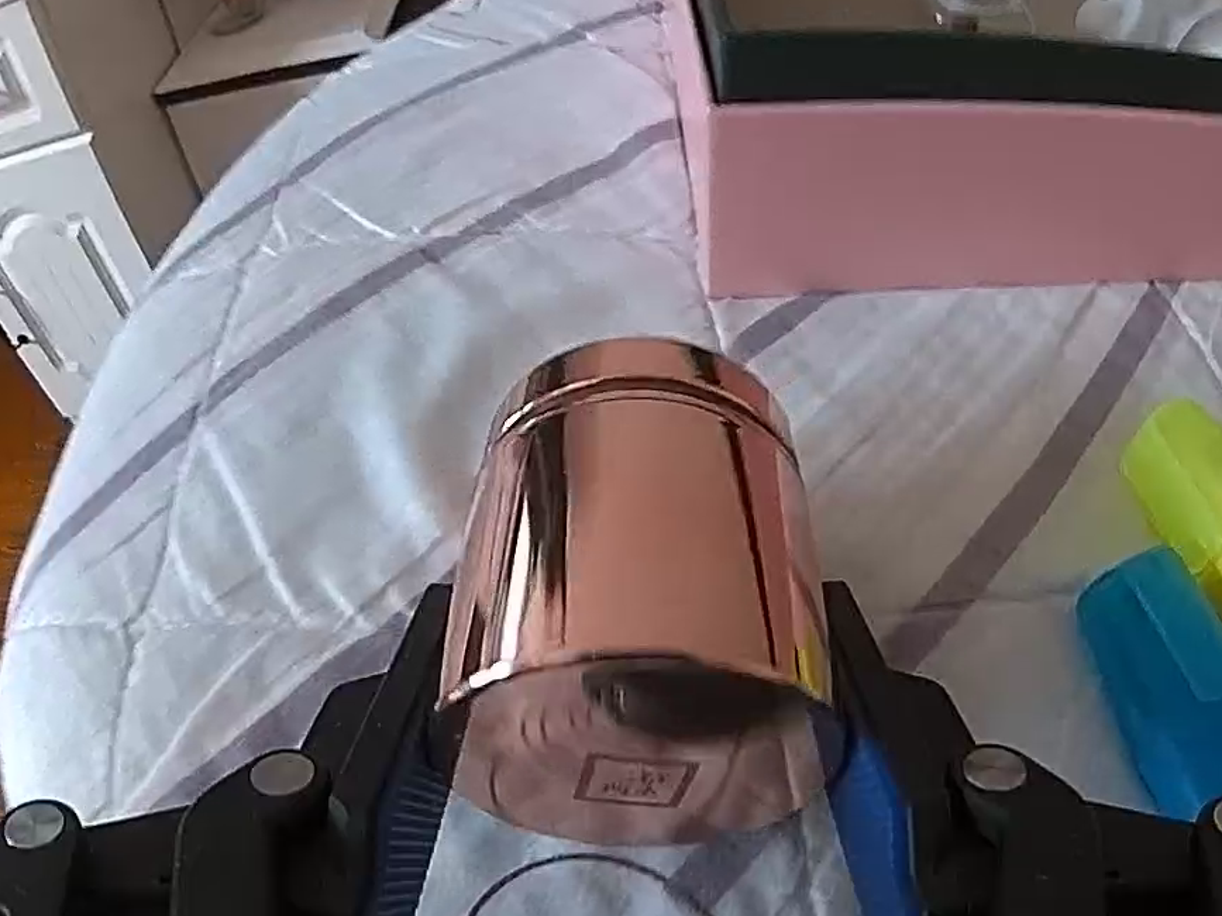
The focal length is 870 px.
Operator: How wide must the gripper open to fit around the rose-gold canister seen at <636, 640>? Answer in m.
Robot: 0.04
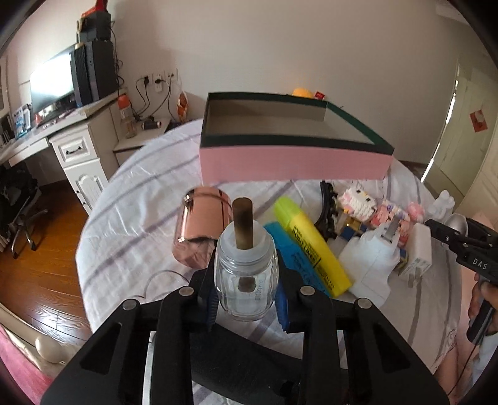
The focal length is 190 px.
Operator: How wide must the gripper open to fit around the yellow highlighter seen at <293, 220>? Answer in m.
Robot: 0.02
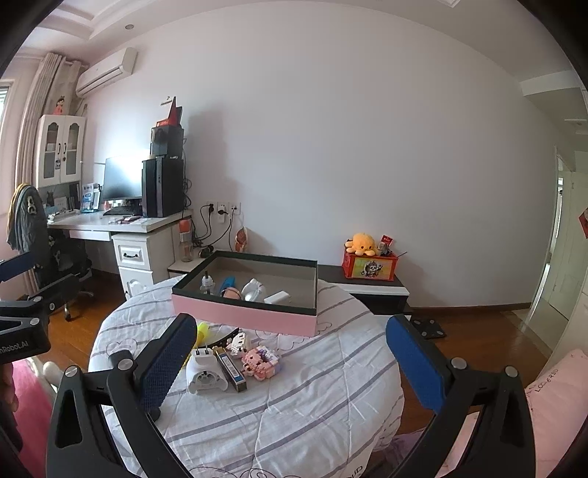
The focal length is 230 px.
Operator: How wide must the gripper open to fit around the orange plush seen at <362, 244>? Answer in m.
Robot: 0.19
